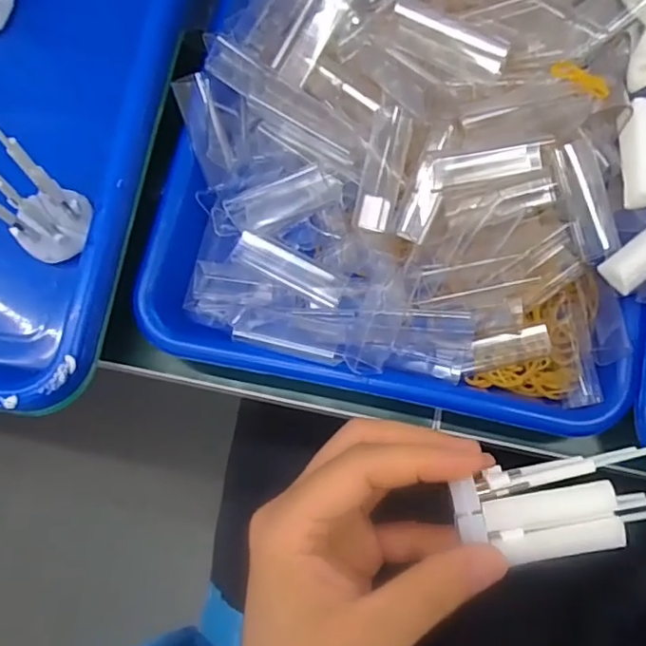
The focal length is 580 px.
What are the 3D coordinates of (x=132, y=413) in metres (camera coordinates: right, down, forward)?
(-0.380, 0.184, 1.183)

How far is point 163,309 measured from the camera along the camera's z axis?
30.1cm

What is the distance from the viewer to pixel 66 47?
43.7 cm

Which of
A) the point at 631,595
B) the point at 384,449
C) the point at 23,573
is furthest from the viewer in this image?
the point at 23,573

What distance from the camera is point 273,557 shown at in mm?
204

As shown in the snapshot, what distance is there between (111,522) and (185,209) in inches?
39.45

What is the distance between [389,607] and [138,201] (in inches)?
9.27

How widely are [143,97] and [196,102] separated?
38 millimetres

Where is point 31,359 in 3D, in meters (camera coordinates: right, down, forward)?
(-0.149, 0.019, 0.308)

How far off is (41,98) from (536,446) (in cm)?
40.1

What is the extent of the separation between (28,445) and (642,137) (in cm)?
104.5

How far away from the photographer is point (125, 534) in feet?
3.82

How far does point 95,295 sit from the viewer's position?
293 mm

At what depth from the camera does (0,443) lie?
999 millimetres

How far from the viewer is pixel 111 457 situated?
3.774 ft

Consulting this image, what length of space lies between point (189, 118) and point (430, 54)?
12.6 centimetres

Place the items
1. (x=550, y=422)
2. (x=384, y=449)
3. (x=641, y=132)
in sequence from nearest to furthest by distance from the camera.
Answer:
1. (x=384, y=449)
2. (x=641, y=132)
3. (x=550, y=422)

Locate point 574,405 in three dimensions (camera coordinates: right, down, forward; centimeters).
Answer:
(12.2, 4.0, 27.4)

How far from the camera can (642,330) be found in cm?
27.3

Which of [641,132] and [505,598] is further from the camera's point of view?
[505,598]

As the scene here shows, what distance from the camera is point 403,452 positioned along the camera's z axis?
0.21 m

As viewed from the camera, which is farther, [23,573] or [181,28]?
[23,573]

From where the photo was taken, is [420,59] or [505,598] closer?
[420,59]
